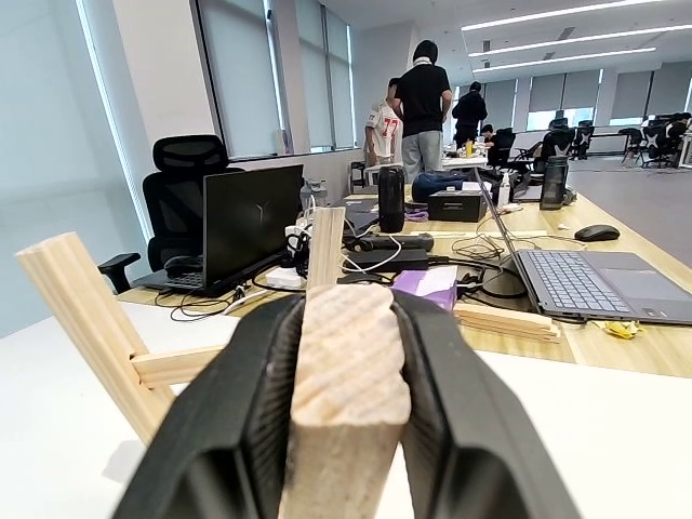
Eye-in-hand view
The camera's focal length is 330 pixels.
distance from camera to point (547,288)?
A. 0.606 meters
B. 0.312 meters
A
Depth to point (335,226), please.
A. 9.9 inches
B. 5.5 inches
A
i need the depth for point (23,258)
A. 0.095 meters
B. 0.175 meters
B
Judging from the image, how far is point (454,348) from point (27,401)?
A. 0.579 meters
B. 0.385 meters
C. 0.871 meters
A
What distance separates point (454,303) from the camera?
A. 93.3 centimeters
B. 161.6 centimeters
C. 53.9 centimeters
C
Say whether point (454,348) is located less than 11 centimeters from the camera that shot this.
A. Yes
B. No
A
